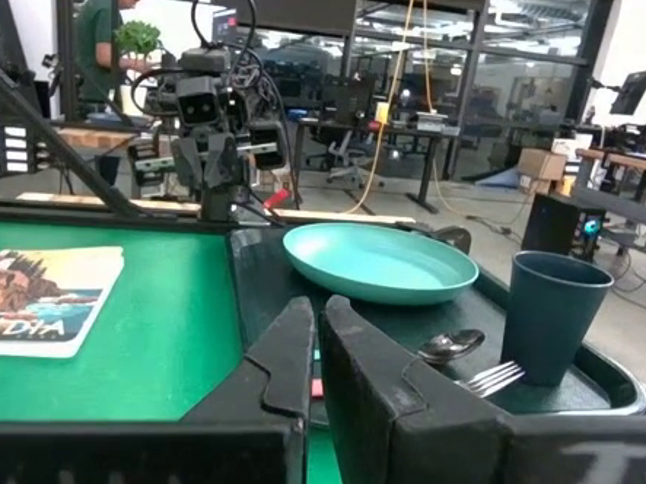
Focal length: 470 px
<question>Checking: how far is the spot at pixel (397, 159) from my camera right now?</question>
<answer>That's 496.9 centimeters.</answer>
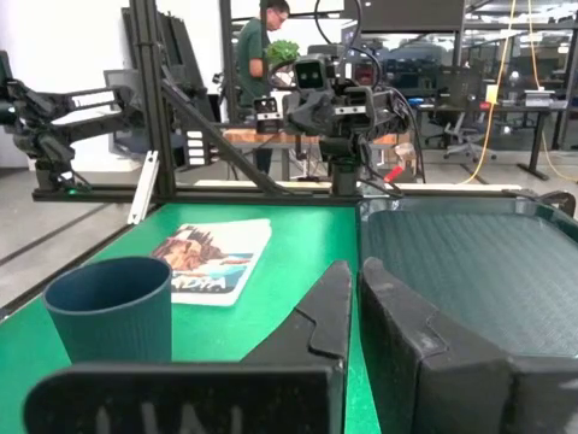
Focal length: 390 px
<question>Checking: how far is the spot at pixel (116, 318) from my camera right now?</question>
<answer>That's 26.5 centimeters.</answer>
